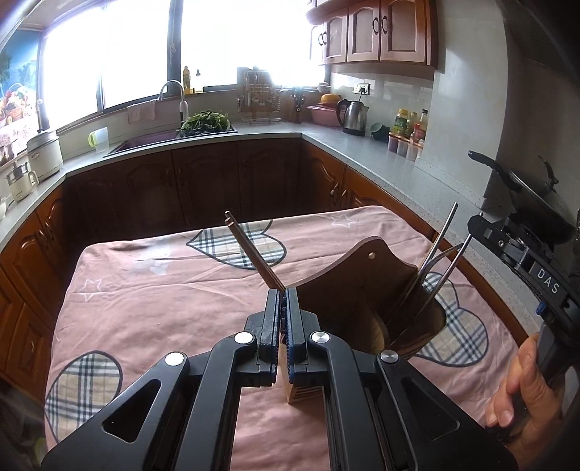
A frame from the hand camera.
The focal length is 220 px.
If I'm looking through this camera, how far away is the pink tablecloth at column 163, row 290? The image puts the pink tablecloth at column 163, row 290 at a depth of 332 mm.
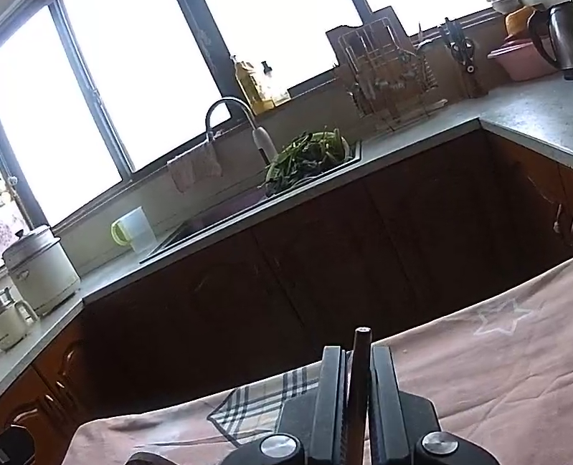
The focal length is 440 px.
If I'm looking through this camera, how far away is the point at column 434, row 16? The image puts the point at column 434, row 16 at a depth of 1654 mm.
